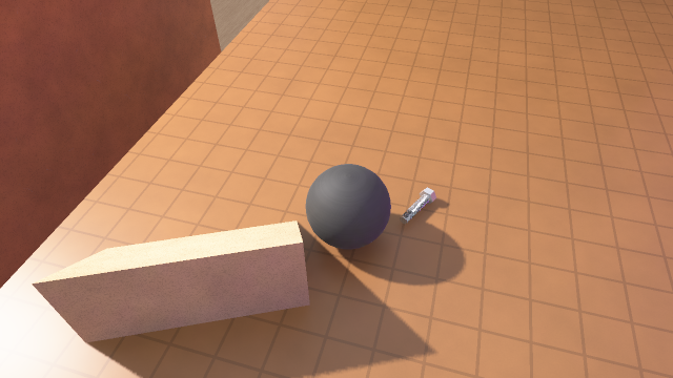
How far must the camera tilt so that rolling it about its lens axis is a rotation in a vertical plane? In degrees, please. 45
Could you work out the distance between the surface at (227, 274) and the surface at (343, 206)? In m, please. 0.091
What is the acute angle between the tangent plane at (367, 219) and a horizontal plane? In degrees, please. 64
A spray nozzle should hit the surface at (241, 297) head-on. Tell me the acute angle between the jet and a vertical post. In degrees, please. 90
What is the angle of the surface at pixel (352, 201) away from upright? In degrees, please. 54
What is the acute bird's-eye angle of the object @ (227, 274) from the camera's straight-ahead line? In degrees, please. 81
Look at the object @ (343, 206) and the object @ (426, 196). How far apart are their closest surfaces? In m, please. 0.019
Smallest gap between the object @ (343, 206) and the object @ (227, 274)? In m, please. 0.009
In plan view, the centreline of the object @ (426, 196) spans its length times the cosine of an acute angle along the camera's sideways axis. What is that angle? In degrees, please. 49
